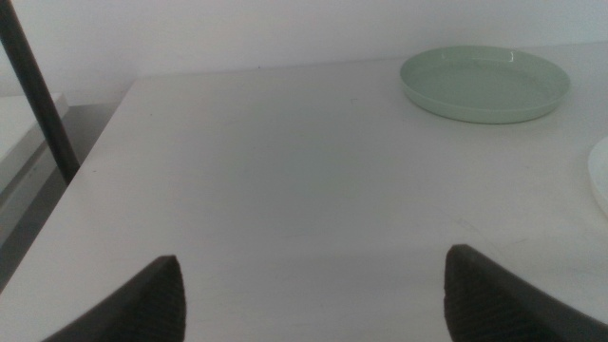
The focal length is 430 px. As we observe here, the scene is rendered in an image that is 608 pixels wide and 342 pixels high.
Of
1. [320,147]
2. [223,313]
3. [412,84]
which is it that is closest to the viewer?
[223,313]

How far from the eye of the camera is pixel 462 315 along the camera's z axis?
0.108 m

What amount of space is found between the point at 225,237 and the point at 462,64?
0.427 metres

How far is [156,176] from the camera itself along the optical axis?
408mm

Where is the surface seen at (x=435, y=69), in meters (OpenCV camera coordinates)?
(0.177, -0.136, 0.579)

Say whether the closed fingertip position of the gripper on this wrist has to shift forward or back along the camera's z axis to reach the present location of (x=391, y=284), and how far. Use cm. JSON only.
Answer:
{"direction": "forward", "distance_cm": 16.4}

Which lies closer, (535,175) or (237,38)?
(535,175)

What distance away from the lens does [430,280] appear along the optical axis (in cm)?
28.3

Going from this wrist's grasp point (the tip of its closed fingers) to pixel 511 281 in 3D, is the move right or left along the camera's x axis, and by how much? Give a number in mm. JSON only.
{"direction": "right", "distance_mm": 41}

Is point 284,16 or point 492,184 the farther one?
point 284,16

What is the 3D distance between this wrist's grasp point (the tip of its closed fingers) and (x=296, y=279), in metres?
0.177

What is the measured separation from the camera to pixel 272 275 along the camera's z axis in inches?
11.59

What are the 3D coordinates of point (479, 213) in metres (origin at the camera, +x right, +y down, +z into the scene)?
(0.137, 0.033, 0.336)

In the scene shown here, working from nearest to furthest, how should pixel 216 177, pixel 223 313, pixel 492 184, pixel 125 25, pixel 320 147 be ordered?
pixel 223 313, pixel 492 184, pixel 216 177, pixel 320 147, pixel 125 25

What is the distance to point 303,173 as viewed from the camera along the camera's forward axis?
39.7cm

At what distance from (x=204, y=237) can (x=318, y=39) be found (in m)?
0.372

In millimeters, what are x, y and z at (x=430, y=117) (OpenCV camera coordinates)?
(140, -59, 475)

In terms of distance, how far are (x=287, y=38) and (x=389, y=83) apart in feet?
0.515

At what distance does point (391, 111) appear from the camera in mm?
490

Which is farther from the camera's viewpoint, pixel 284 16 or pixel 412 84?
pixel 284 16

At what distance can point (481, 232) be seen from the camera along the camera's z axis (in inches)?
12.56

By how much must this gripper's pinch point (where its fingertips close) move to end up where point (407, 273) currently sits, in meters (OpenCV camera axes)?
(0.066, 0.038, 0.171)

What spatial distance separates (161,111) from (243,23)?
0.550 feet

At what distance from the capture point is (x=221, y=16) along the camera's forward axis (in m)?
0.578

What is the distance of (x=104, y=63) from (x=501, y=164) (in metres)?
0.522

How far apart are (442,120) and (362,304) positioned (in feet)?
0.873

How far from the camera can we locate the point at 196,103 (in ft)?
1.775
